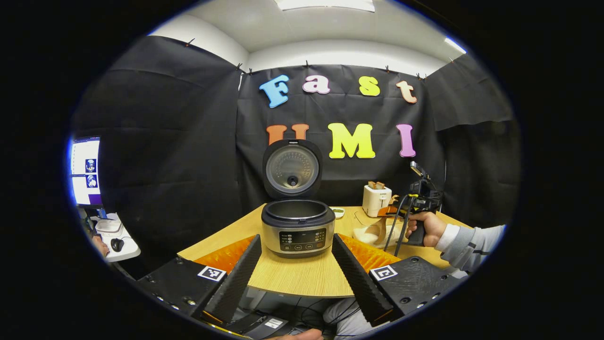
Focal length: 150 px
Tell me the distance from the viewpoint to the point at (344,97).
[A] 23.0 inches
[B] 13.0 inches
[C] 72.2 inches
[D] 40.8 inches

D

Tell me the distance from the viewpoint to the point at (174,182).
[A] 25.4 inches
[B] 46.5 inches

A

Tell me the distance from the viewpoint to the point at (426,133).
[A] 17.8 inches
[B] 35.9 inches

B

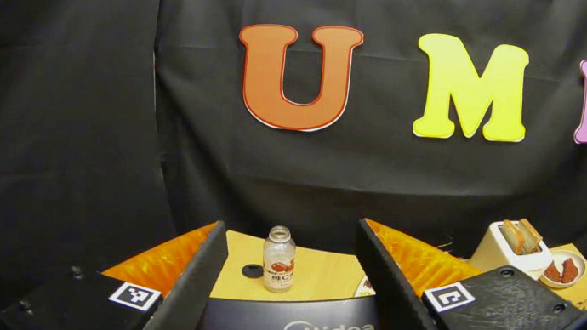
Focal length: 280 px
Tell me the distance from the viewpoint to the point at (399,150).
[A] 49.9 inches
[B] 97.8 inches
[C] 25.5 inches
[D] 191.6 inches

C

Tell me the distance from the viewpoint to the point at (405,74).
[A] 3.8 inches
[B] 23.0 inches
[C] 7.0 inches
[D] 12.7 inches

B

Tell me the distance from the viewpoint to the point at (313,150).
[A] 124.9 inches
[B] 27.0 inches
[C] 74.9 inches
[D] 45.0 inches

B

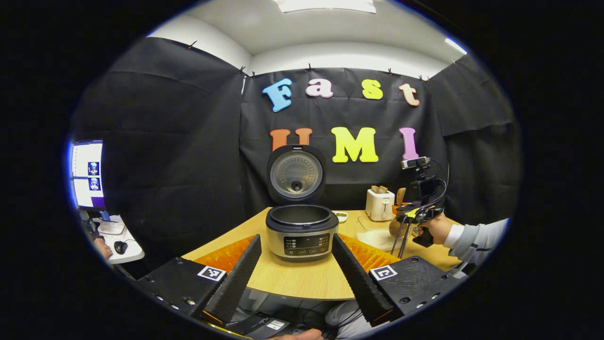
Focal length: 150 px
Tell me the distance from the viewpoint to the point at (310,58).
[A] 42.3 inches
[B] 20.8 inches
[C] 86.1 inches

A

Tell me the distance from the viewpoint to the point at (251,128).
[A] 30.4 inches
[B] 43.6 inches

B

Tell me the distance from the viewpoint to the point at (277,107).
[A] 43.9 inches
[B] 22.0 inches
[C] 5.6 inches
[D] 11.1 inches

A

